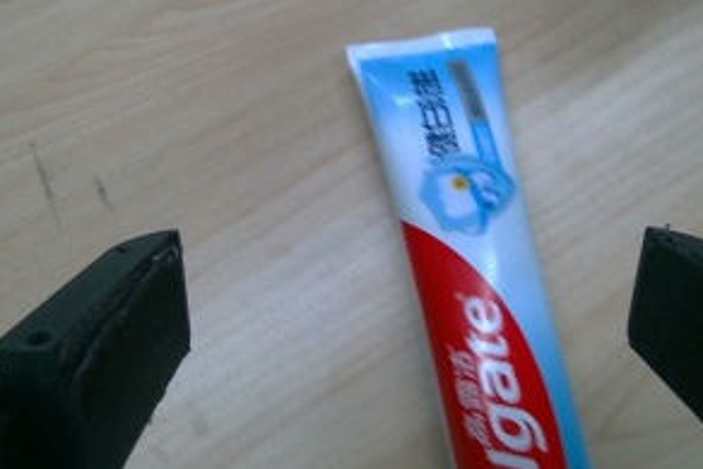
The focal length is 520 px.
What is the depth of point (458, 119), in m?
0.184
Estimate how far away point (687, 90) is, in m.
0.197
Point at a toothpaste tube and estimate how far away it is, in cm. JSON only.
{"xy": [427, 78], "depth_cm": 19.5}
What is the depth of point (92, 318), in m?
0.067
